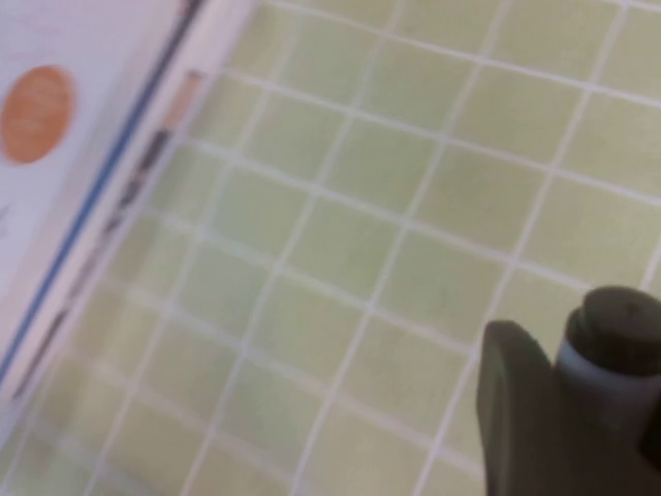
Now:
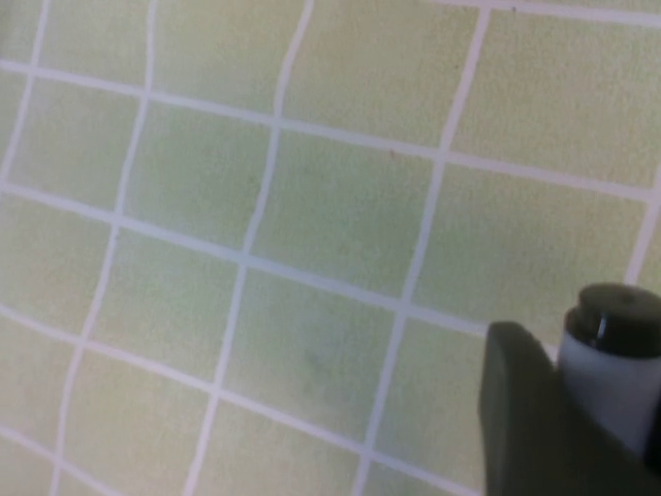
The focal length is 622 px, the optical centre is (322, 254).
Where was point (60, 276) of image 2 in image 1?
[265, 222]
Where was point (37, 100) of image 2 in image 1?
[270, 106]
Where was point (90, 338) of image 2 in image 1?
[281, 265]
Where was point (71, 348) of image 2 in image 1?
[265, 271]
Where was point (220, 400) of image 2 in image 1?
[372, 315]
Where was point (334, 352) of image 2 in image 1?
[460, 288]
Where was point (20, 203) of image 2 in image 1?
[243, 171]
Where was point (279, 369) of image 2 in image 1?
[419, 296]
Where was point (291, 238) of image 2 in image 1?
[441, 212]
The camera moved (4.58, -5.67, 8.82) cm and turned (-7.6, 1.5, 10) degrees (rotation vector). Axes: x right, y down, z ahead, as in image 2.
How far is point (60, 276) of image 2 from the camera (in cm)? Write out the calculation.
Same point in image 1: (265, 222)
Lens distortion: small
Without the rotation = (265, 222) rotated by (7.6, -1.5, -10) degrees = (236, 151)
Shift in x = 236 - 60 = 176 px
Pixels from centre = 236 - 322 = -86 px
Depth = (focal length * move right - pixels from centre * move ahead) / shift = (622 * 4.58 - (-86) * 8.82) / 176 = (2848.76 - (-758.52)) / 176 = 3607.28 / 176 = 20.5 cm
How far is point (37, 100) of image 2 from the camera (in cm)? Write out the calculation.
Same point in image 1: (270, 106)
Lens distortion: small
Without the rotation = (270, 106) rotated by (7.6, -1.5, -10) degrees = (218, 29)
Shift in x = 218 - 37 = 181 px
Pixels from centre = 218 - 322 = -104 px
Depth = (focal length * move right - pixels from centre * move ahead) / shift = (622 * 4.58 - (-104) * 8.82) / 181 = (2848.76 - (-917.28)) / 181 = 3766.04 / 181 = 20.8 cm
